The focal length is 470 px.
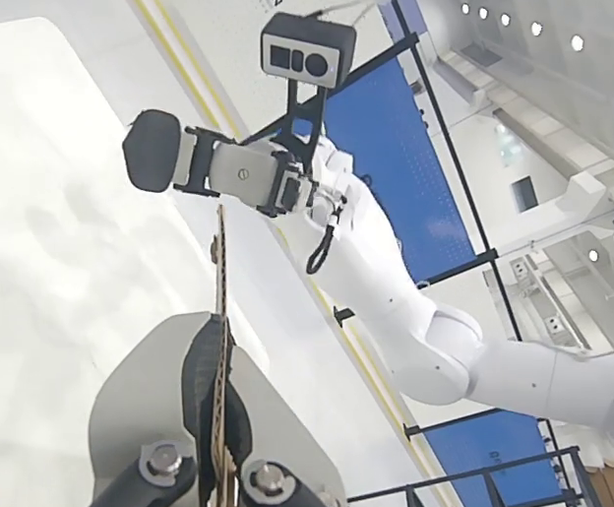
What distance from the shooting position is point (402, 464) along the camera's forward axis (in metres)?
3.613

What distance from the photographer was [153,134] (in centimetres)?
36.3

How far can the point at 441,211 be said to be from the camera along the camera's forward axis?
323.4 cm

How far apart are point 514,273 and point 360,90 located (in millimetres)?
3719

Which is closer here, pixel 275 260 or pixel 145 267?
pixel 145 267

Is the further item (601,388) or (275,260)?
(275,260)

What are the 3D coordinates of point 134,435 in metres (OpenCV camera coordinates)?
(-0.036, 0.037, 0.090)

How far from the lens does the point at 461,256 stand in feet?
11.115

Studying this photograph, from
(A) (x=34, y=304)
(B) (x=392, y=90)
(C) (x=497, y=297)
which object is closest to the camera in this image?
(A) (x=34, y=304)

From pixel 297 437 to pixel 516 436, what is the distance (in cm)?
409.7

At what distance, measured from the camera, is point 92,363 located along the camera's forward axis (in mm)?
402

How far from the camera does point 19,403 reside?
1.019ft

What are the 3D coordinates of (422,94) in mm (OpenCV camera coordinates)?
(626, -867, 2971)

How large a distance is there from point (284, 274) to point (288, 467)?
3077 mm

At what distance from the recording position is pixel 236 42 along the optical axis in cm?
290.2

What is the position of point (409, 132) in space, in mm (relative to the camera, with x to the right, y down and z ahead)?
(578, -680, 3041)

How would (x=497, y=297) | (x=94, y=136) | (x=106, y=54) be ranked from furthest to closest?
(x=497, y=297), (x=106, y=54), (x=94, y=136)

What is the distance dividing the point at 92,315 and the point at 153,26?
2.792 metres

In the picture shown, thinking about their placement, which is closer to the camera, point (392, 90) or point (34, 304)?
point (34, 304)

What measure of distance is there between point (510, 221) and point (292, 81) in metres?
5.947

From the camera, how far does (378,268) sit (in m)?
0.532

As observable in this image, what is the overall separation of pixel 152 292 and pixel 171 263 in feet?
0.272

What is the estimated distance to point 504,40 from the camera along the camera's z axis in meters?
6.817
